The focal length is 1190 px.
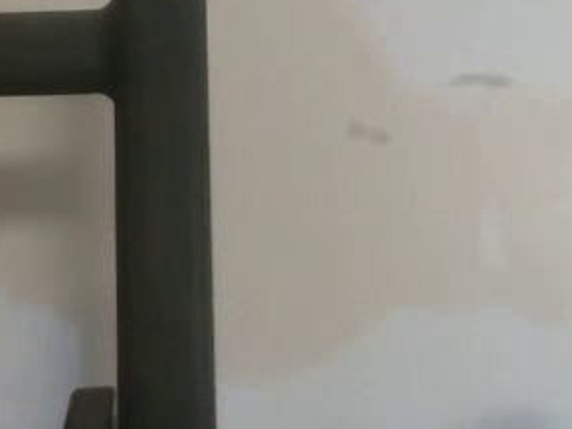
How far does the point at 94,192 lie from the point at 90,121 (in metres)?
0.015

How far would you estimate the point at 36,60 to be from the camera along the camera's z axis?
0.576 ft

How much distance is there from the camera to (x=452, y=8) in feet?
0.827

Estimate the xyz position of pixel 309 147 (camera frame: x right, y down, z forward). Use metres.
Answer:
(0.005, -0.014, 0.249)

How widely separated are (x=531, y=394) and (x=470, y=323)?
18 millimetres

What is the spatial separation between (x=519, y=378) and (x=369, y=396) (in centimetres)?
2.9

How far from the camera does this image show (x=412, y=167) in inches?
9.76

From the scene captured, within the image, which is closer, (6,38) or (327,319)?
(6,38)

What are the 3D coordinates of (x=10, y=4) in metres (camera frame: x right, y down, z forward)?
(-0.059, -0.045, 0.252)

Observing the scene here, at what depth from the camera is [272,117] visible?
0.249 meters

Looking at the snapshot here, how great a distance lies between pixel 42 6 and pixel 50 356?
7.5 cm

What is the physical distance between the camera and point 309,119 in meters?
0.249

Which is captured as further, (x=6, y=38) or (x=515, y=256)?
(x=515, y=256)

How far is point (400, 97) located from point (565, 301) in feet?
0.171

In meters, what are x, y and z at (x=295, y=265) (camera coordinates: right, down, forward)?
(0.002, 0.011, 0.245)

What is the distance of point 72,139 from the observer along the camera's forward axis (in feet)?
0.815

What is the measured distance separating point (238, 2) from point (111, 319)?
7.2 centimetres

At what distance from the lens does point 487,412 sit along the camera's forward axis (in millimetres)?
241

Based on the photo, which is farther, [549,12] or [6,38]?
[549,12]

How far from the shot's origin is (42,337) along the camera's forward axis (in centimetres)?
24.3

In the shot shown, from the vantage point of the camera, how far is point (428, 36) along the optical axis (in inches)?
9.90
